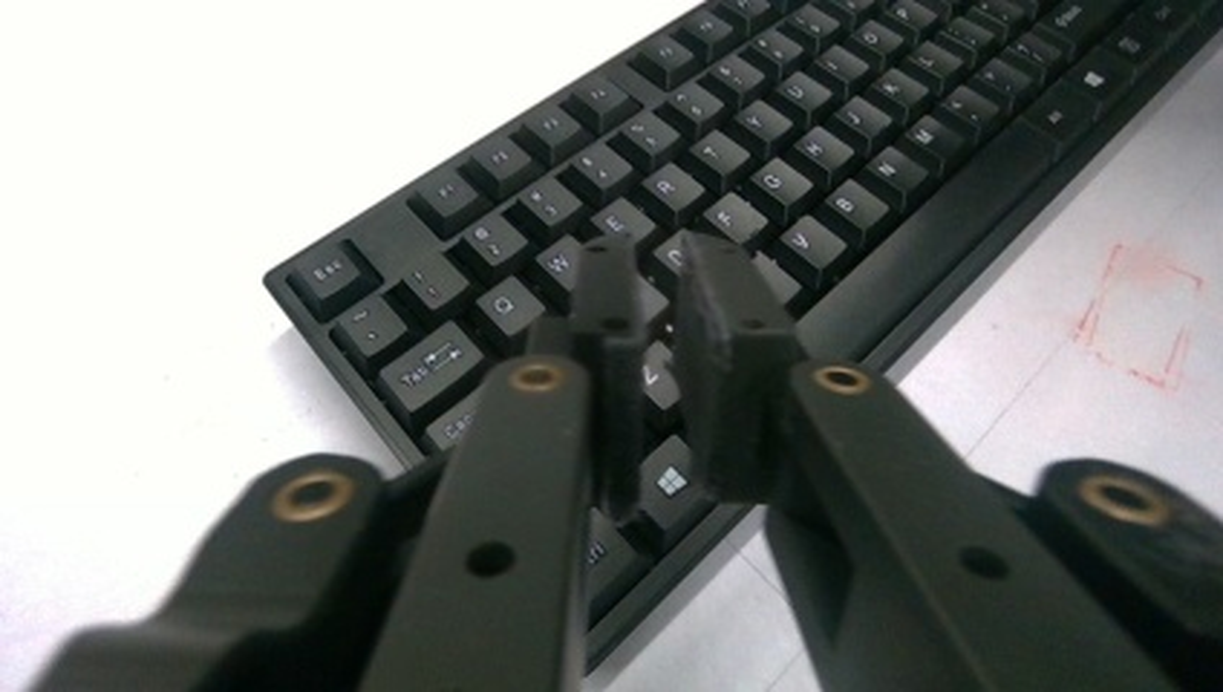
Question: Planning a pinch grasp on the Shift key @ 431,376: how wide is it? Tell me briefly.
Answer: Side to side, the width of the Shift key @ 431,376 is about 1.6 centimeters.

Question: Looking at this picture, how long is the Shift key @ 431,376? Tell me briefly.
Answer: The estimate for the length of the Shift key @ 431,376 is 2.4 centimeters.

Question: What's the length of the vector from the Shift key @ 431,376 to the keyboard @ 852,134? Tell me briefly.
Answer: distance from the Shift key @ 431,376 to the keyboard @ 852,134 is roughly 13.8 centimeters

